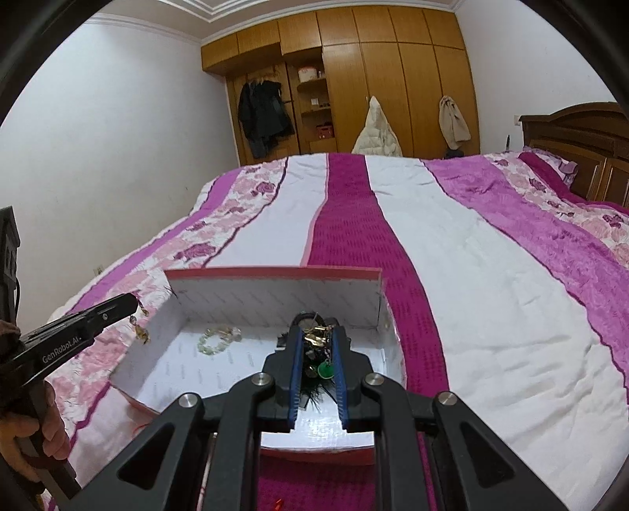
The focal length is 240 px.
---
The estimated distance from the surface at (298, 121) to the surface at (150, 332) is 303.9 cm.
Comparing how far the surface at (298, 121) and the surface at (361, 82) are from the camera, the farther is the surface at (298, 121).
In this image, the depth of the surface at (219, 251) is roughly 51.4 cm.
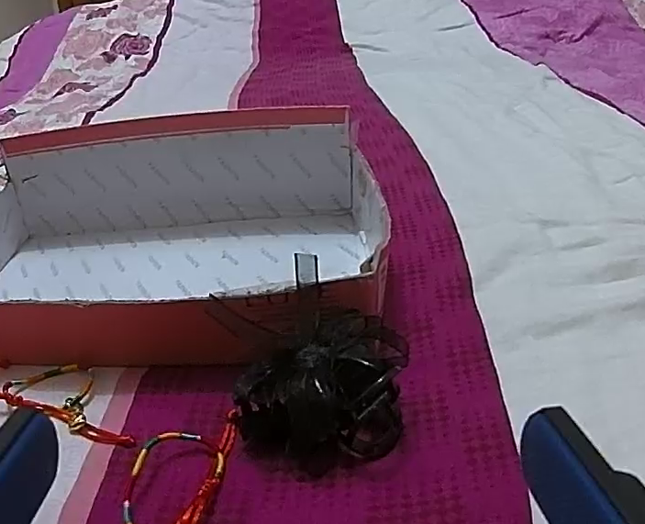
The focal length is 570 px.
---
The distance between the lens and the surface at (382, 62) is 88.3 cm.
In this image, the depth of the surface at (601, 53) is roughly 90.4 cm.
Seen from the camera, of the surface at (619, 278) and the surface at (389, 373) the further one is the surface at (619, 278).
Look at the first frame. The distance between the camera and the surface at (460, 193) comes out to 75.3 cm.
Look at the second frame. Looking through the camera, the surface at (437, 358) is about 27.7 cm away.
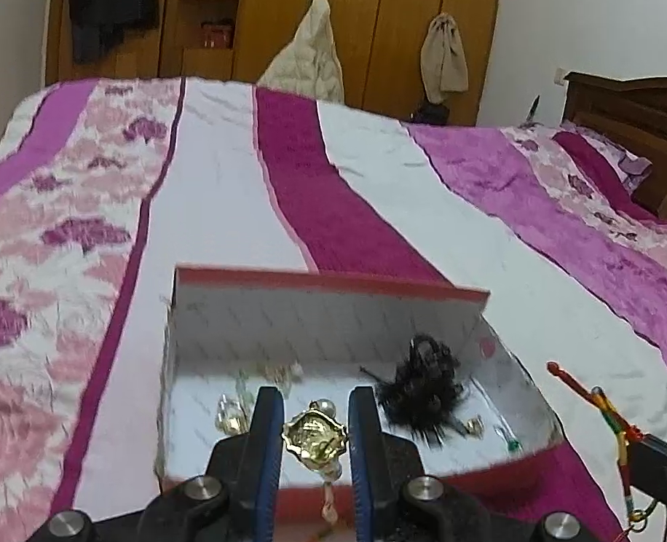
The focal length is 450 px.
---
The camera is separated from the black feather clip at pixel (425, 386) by 33.5 cm.
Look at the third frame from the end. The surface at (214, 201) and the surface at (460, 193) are 104.0 cm apart.
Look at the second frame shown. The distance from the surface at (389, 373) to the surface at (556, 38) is 101.7 cm.
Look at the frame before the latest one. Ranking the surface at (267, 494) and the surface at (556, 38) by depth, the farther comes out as the surface at (556, 38).
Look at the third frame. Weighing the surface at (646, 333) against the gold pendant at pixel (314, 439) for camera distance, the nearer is the gold pendant at pixel (314, 439).
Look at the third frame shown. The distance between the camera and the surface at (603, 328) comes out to 54.2 cm.
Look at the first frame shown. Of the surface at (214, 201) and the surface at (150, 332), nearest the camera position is the surface at (150, 332).
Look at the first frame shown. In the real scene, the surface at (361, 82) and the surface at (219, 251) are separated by 237.5 cm, point to point.
